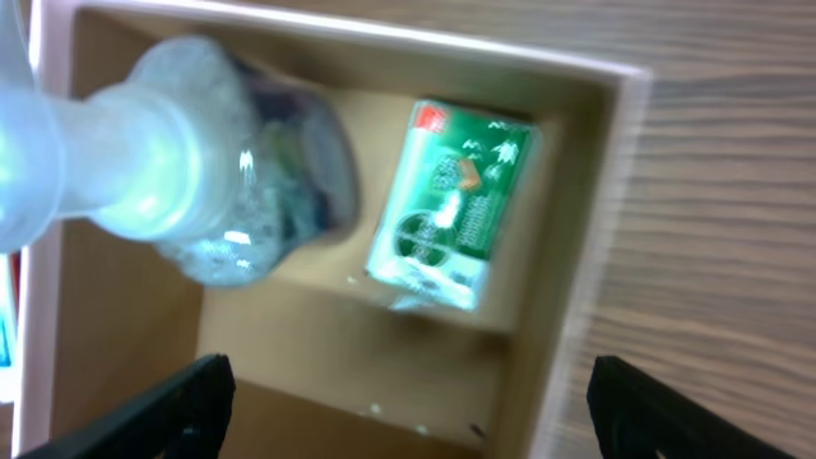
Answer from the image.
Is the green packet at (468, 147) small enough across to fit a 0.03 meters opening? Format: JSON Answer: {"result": false}
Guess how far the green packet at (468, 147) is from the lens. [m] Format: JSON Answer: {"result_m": 0.184}
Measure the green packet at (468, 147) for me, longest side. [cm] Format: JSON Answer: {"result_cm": 8.9}
